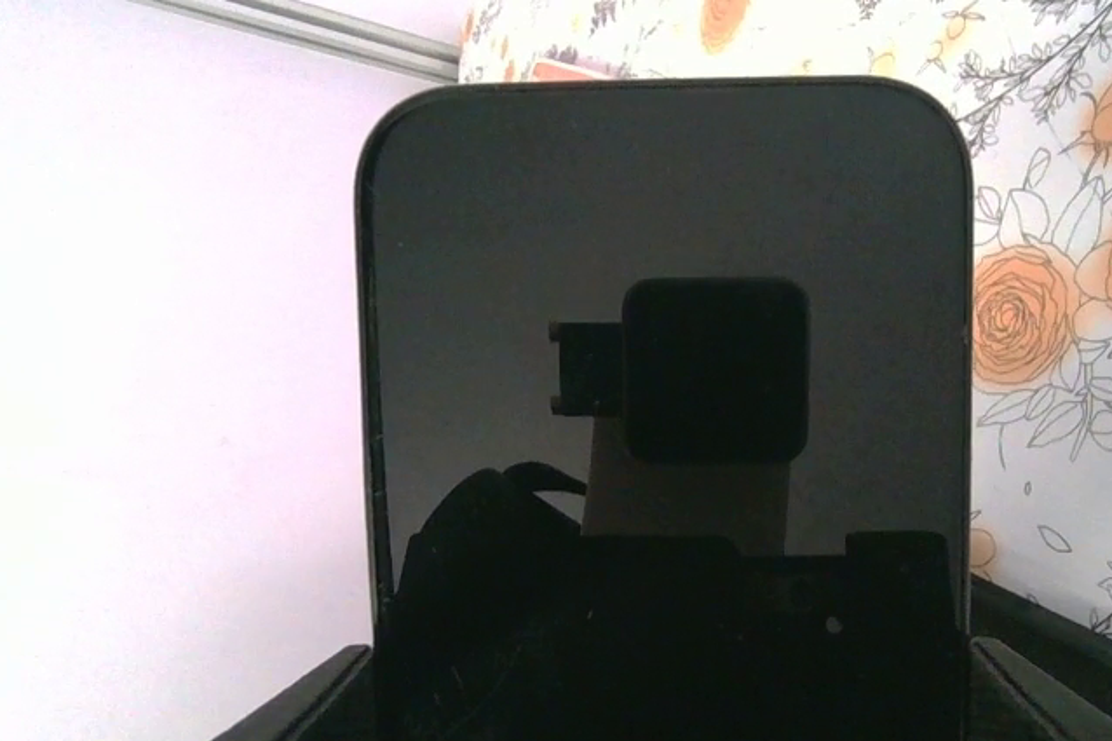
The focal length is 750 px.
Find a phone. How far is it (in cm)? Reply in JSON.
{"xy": [664, 253], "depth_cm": 8.6}
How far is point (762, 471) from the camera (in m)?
0.087
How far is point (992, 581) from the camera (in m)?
0.207
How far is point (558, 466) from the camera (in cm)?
8.8
